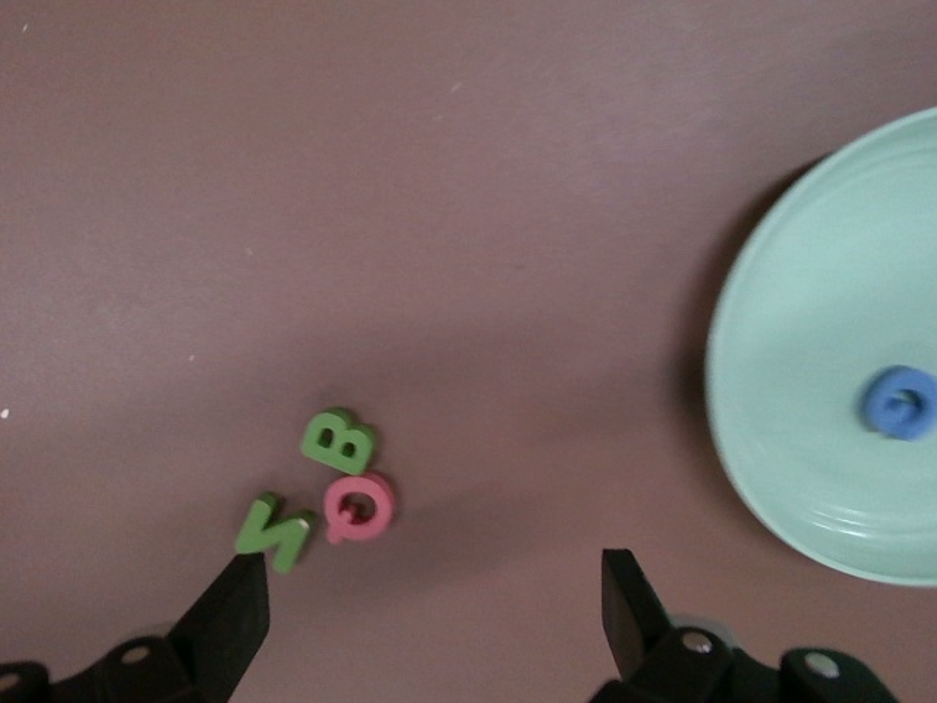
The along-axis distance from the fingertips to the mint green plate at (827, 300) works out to 0.088 m.
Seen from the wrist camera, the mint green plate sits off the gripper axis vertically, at 0.073 m up.
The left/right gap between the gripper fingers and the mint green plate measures 0.166 m to the right.
